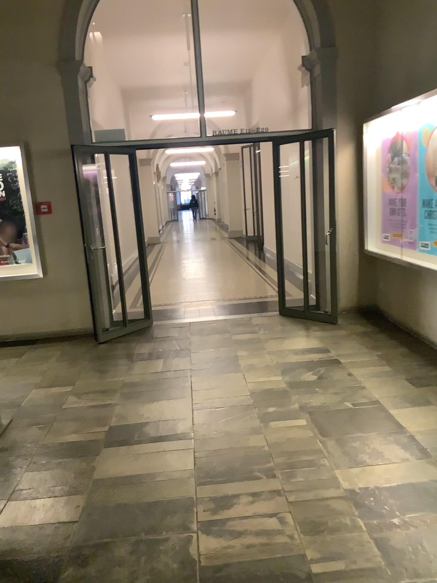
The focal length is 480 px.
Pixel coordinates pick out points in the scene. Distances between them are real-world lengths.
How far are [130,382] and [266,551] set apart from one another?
7.43 ft

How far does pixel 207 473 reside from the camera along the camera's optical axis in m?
2.70

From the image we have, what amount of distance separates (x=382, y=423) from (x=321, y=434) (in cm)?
43

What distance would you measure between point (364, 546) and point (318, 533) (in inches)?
7.9

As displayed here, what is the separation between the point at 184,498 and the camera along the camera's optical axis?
250cm

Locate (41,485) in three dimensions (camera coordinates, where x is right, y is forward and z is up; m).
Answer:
(-0.99, 2.70, -1.12)

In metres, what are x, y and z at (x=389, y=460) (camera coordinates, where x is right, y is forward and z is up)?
(0.96, 2.71, -0.98)

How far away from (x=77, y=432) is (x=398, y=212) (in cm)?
357

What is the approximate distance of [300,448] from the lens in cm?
290

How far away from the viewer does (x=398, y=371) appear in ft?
13.0

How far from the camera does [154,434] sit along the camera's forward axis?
318cm

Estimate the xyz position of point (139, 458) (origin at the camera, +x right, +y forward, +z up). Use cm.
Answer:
(-47, 291, -104)

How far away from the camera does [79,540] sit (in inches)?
88.2

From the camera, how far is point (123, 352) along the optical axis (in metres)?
4.91

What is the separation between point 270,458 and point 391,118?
3385mm

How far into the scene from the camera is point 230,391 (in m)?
3.82

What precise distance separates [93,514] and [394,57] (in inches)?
179

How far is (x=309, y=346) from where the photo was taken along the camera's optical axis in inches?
189
